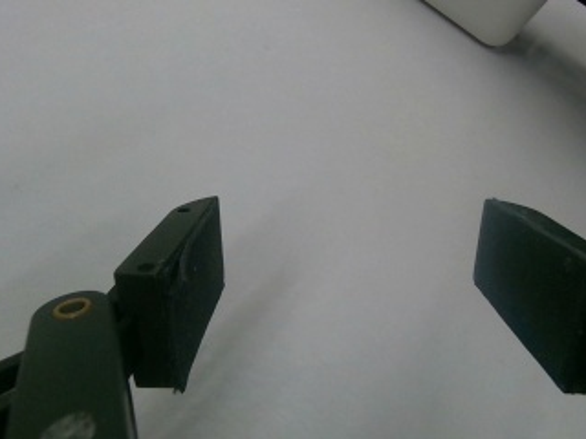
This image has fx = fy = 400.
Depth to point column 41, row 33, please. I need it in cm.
19.3 centimetres
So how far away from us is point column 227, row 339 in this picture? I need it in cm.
14.6 centimetres
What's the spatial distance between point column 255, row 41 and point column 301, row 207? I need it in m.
0.116 metres
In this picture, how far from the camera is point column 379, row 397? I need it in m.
0.151 metres
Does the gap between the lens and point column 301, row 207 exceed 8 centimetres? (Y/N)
Y
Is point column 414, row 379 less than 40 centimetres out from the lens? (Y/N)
Y
